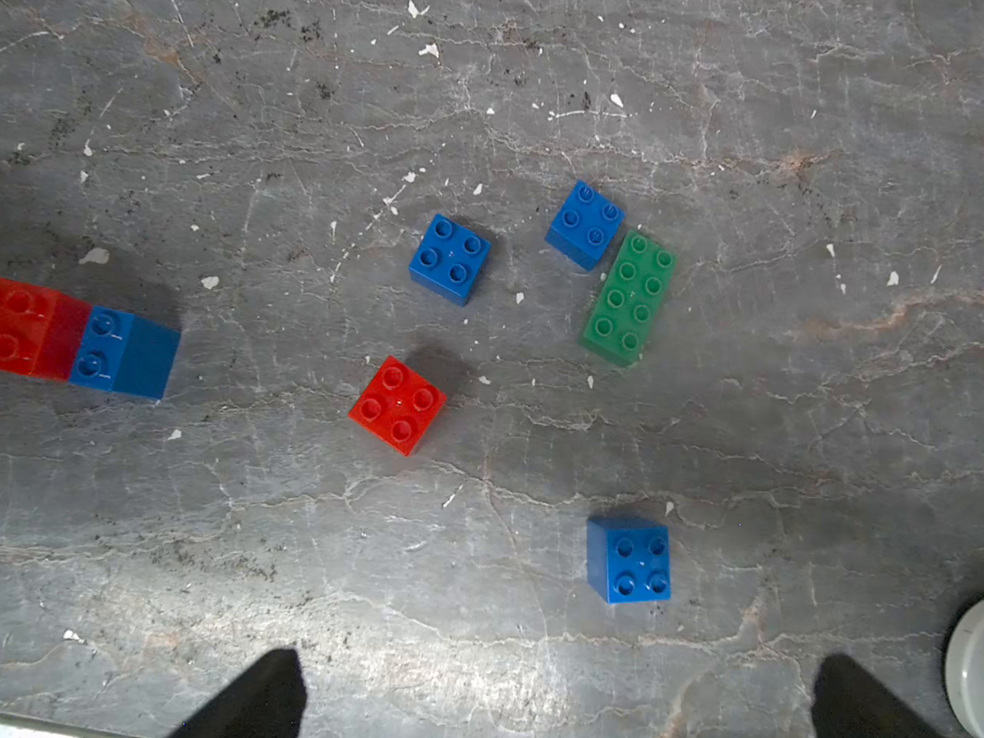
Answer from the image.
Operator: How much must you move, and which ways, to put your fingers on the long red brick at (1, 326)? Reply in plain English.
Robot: The long red brick at (1, 326) is 211 millimeters left, 17 millimeters up and 118 millimeters forward.
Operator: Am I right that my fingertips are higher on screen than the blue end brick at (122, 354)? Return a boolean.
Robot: False.
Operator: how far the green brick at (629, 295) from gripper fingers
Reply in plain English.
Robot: About 214 millimeters from the green brick at (629, 295).
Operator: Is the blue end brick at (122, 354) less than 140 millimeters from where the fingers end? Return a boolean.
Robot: False
